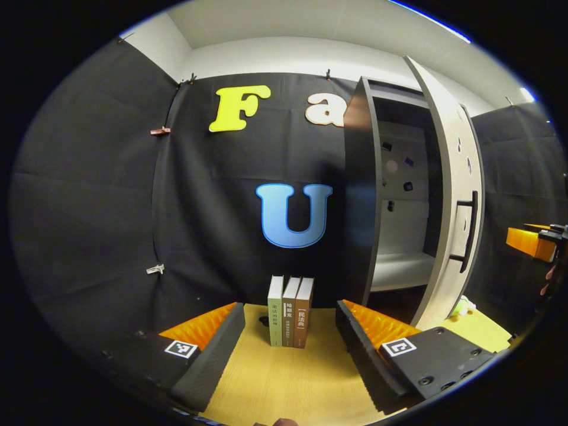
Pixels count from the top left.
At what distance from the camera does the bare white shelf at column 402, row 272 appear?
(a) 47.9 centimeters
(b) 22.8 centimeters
(a) 47.9 centimeters
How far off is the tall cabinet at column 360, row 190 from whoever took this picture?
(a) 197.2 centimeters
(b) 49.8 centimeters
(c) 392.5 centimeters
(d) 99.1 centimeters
(b) 49.8 centimeters
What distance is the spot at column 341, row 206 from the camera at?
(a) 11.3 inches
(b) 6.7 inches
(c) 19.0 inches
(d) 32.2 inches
(d) 32.2 inches
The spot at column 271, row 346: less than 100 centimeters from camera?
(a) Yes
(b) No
(a) Yes
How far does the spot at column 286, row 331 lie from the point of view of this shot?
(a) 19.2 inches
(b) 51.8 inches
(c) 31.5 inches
(a) 19.2 inches
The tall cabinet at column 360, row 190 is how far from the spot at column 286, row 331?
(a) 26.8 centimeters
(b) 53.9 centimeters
(b) 53.9 centimeters
